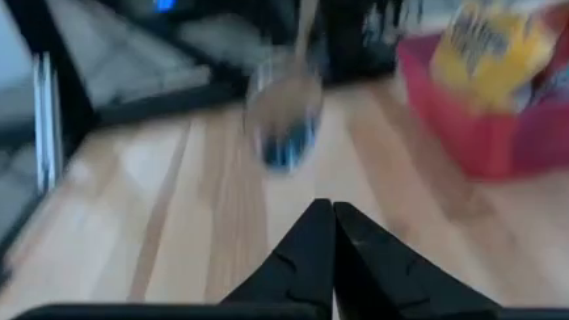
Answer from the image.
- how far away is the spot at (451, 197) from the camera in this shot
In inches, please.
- ~12.9 inches
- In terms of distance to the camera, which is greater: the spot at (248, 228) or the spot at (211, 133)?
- The spot at (211, 133)
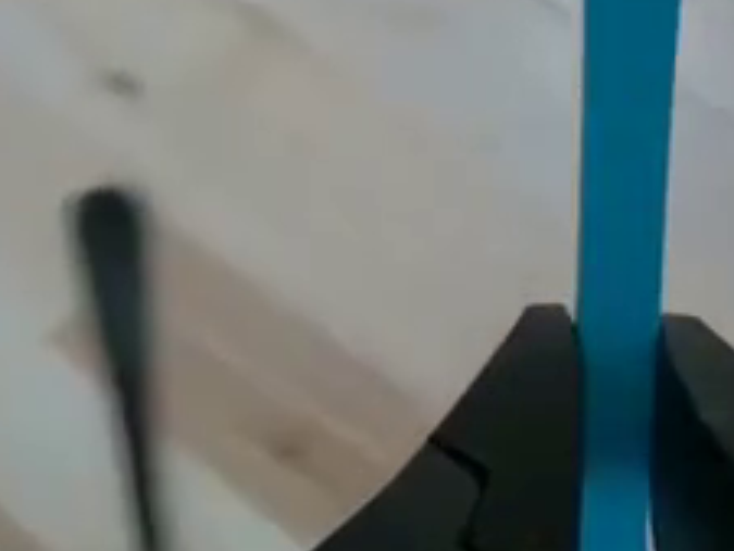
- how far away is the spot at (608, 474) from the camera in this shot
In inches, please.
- ~3.7 inches
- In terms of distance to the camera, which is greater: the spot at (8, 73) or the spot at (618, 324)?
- The spot at (8, 73)
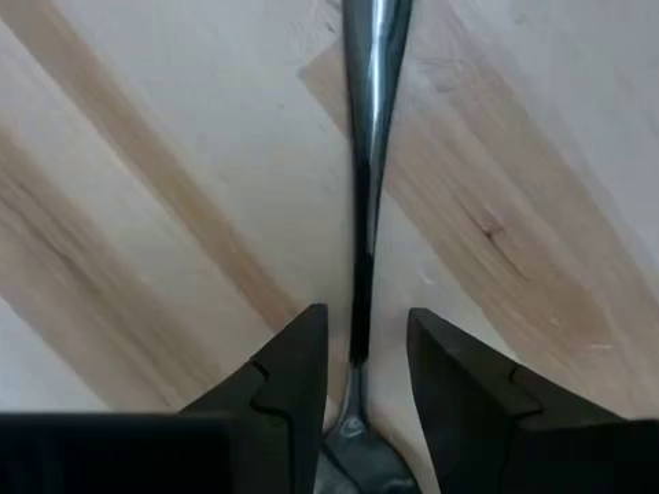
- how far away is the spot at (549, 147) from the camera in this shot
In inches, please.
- ~4.3 inches
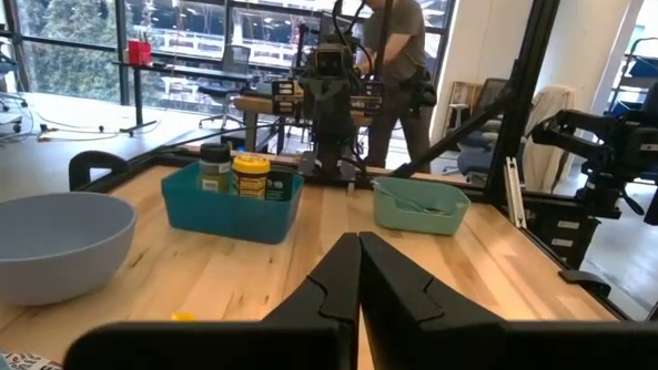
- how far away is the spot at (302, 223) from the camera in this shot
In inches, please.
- ~22.6 inches
